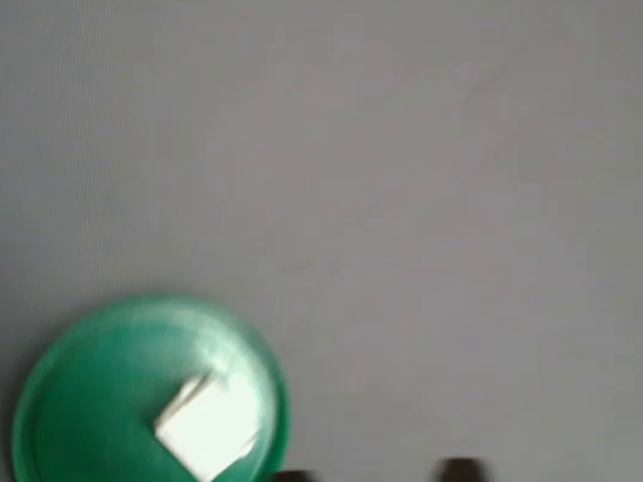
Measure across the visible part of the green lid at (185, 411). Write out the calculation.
Real size ≈ 9.0 cm
Edges: (16, 411), (288, 411)
Apparent size = 288 - 16 = 272 px
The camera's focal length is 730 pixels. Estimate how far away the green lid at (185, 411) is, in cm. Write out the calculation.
Distance = focal length * real size / apparent size = 730 * 9.0 / 272 = 24.2 cm
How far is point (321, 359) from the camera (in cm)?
27.3
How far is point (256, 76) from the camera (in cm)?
25.4
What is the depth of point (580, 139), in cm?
30.0
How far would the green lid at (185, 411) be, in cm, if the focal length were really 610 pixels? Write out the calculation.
Distance = focal length * real size / apparent size = 610 * 9.0 / 272 = 20.2 cm
